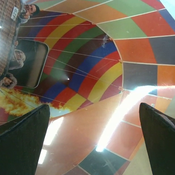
60 millimeters: is the point at column 79, row 7 farther than that from the camera? True or false?
Answer:
true
Distance from the point at column 165, row 146 to the point at column 79, row 7? Give it in mm. Tell me briefly.
Answer:
roughly 129 millimeters
What's the 3D distance the point at column 143, row 34 to the point at column 10, row 75? Give it in mm. Tell me briefly.
Answer:
Best guess: 140 millimeters.
Depth estimate for the point at column 10, row 75, please. Give it in mm. Answer in a sentence.
Answer:
The camera is 135 millimeters from the point at column 10, row 75.
What's the distance from my viewpoint to the point at column 165, row 146? Give it in mm. Answer in a sentence.
Answer:
The depth is 92 millimeters.
